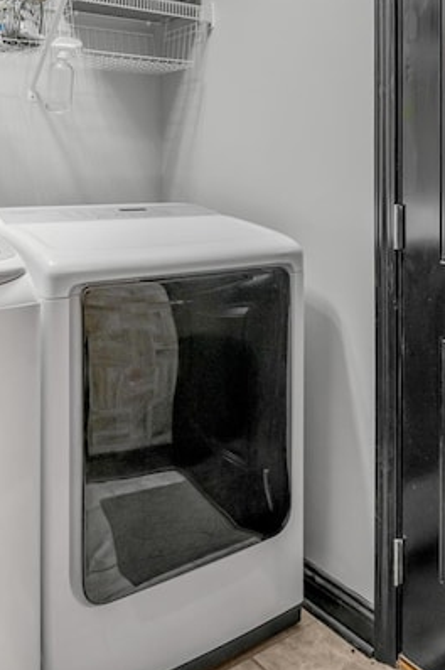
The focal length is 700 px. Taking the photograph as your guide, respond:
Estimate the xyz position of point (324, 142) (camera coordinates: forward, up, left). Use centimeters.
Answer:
(181, 52, -27)

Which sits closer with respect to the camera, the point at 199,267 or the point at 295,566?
the point at 199,267

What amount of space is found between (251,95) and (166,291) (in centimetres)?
78

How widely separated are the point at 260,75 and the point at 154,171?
0.68m

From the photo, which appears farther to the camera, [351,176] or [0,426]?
[351,176]

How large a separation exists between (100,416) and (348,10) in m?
1.14

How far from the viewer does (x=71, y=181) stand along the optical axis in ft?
7.59

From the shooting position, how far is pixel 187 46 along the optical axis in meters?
2.26

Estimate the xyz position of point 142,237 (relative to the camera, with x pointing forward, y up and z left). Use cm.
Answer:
(169, 25, 19)

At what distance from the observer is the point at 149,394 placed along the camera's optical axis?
5.32ft

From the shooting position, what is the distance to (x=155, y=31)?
2.32 metres

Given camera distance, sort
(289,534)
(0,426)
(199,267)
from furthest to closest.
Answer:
1. (289,534)
2. (199,267)
3. (0,426)

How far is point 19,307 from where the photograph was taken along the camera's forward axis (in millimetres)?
1333

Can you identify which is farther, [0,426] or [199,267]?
[199,267]

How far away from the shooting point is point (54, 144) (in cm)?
225

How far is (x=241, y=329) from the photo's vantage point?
69.1 inches

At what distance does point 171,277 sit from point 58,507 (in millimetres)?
509

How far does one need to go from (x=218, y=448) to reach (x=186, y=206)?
0.79 m

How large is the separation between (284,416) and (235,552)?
33 centimetres

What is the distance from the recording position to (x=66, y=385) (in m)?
1.49

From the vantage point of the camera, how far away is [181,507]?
1735 mm

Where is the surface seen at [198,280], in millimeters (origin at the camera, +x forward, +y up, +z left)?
(1642, 138, 57)

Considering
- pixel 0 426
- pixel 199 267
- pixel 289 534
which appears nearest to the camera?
pixel 0 426
